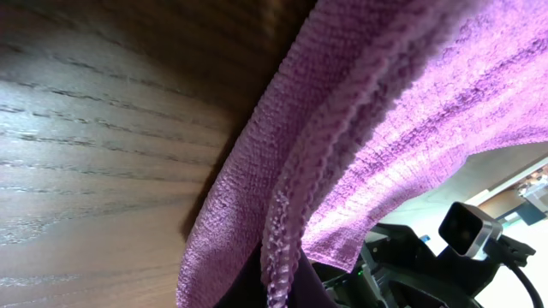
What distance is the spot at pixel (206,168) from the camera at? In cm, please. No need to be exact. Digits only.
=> 10
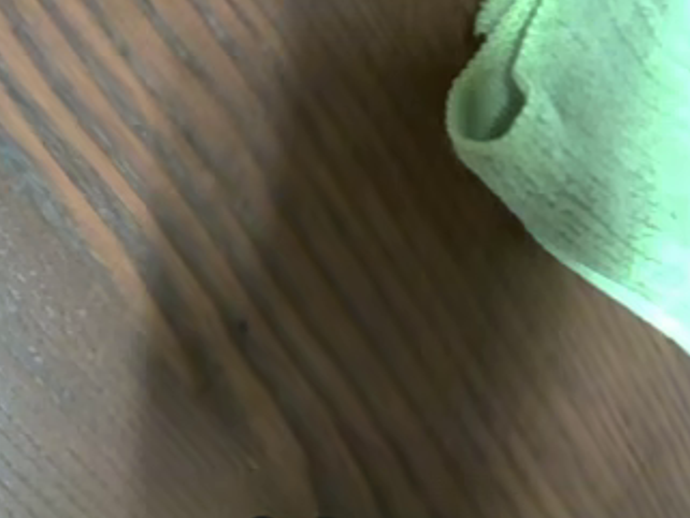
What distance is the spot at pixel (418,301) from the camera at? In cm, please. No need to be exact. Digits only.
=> 21
